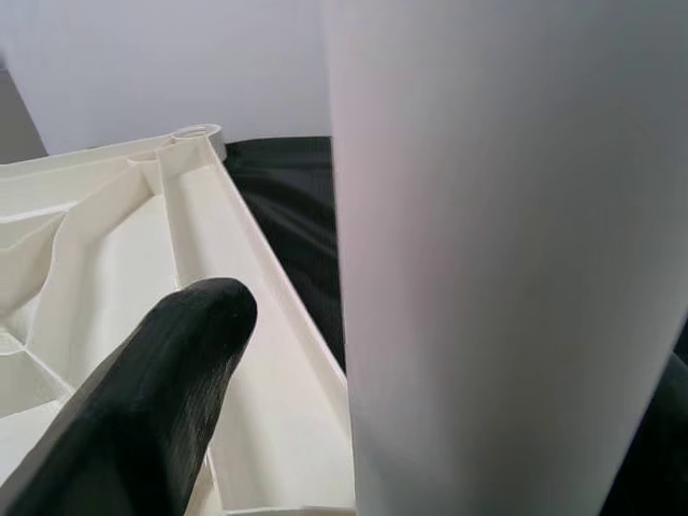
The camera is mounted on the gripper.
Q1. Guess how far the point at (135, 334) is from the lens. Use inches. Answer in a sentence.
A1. From the viewpoint of this photo, the point at (135, 334) is 2.8 inches away.

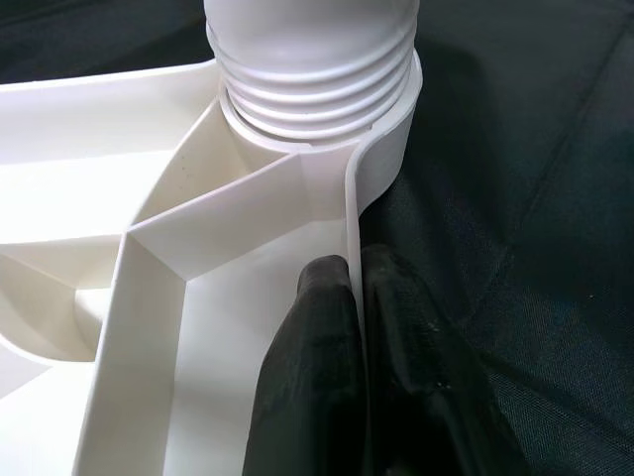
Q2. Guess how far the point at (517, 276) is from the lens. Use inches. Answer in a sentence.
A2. From the viewpoint of this photo, the point at (517, 276) is 5.1 inches away.

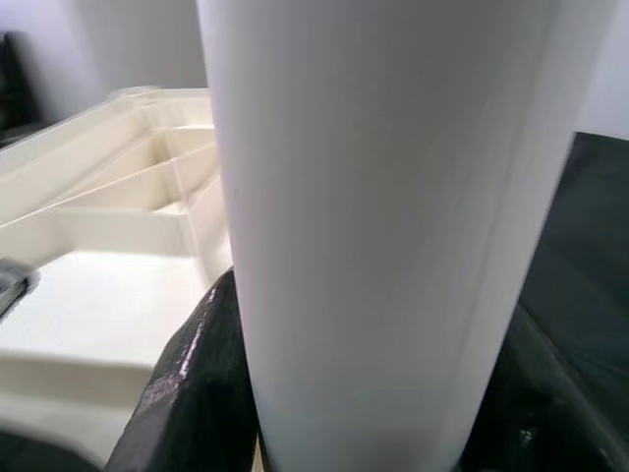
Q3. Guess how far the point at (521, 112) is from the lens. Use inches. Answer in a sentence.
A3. From the viewpoint of this photo, the point at (521, 112) is 1.7 inches away.

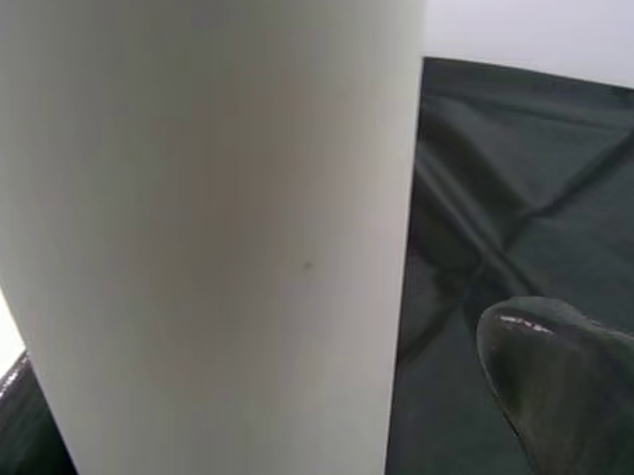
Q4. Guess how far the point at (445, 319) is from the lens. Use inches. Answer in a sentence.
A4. From the viewpoint of this photo, the point at (445, 319) is 11.6 inches away.

